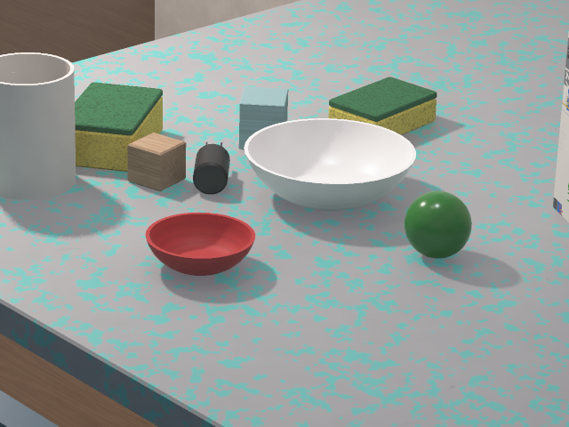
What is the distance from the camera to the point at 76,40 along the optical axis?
4501 millimetres

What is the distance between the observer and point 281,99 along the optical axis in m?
1.790

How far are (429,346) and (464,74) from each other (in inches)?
22.78

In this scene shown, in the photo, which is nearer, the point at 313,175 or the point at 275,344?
the point at 275,344

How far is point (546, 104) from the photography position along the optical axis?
6.293 ft

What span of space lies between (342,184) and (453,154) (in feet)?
0.667

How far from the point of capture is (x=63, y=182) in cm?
169.1

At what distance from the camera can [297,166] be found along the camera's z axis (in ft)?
5.699

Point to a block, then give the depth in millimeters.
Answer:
[260, 110], 1778 millimeters

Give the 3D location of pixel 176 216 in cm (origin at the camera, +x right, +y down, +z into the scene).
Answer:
(-8.5, 0.2, 159.6)

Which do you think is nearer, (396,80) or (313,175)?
(313,175)

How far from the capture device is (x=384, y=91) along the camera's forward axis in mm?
1854

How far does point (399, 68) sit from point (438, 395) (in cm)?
65.6

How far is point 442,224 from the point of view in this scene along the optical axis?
156.7 centimetres

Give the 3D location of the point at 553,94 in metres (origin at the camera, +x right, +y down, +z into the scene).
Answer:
(0.258, -0.114, 1.943)

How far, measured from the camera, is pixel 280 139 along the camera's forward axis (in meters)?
1.739

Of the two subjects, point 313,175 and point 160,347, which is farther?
point 313,175

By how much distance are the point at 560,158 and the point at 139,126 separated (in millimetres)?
361

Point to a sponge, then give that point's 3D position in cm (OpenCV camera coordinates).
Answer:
[387, 105], at (9.2, -9.7, 182.1)
